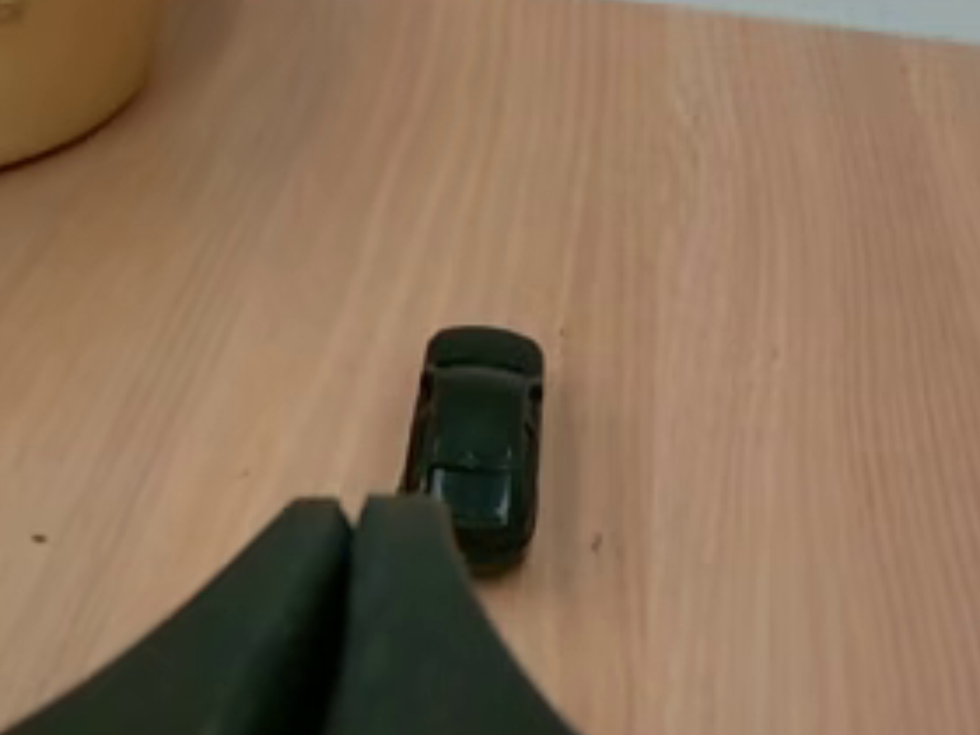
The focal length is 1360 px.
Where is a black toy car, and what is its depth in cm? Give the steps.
Position in the image: (477, 446)
Edges: (406, 446), (535, 454)
Size in pixels = √((535 - 406)² + (454 - 446)²) = 129 px
Physical size ≈ 2.7 cm
Depth = focal length · physical size / size in pixels = 1360 · 2.7 / 129 = 28.5 cm
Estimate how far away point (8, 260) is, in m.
0.339
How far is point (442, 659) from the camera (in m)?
0.086
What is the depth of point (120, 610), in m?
0.257
